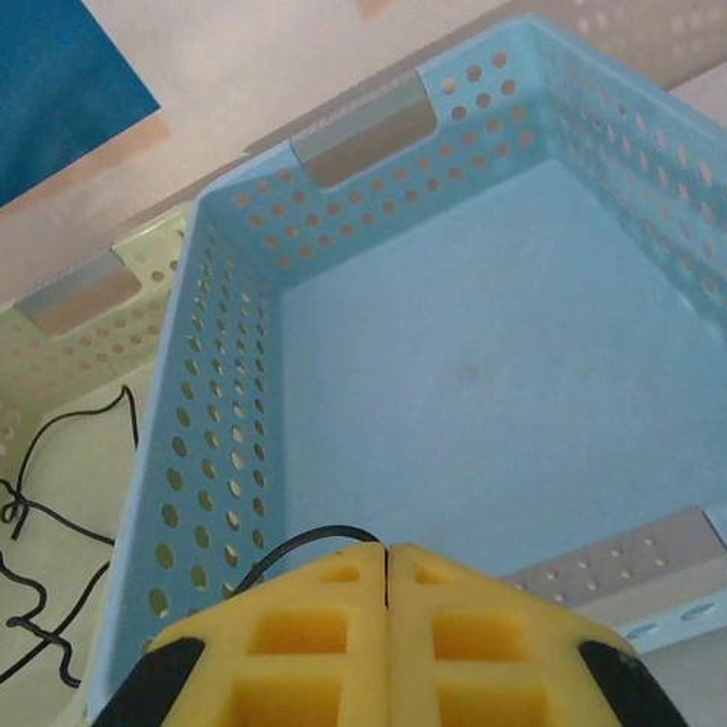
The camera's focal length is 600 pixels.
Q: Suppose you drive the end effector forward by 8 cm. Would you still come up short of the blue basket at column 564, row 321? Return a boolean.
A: true
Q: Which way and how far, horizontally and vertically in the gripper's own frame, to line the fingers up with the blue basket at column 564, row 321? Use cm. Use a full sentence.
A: To center the blue basket at column 564, row 321 on the tool axis, the gripper moves 7.7 cm right and 2.9 cm down.
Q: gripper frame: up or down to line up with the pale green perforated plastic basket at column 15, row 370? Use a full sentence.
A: To aim directly at the pale green perforated plastic basket at column 15, row 370, the end effector must shift, in its own frame, down.
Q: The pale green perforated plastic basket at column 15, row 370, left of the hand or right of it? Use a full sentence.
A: With respect to the fingers, the pale green perforated plastic basket at column 15, row 370 is located on the left.
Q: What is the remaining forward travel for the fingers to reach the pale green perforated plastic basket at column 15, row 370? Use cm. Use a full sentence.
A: Counting only the direction the gripper points, the pale green perforated plastic basket at column 15, row 370 is ahead of the jaw tips by 28.5 cm.
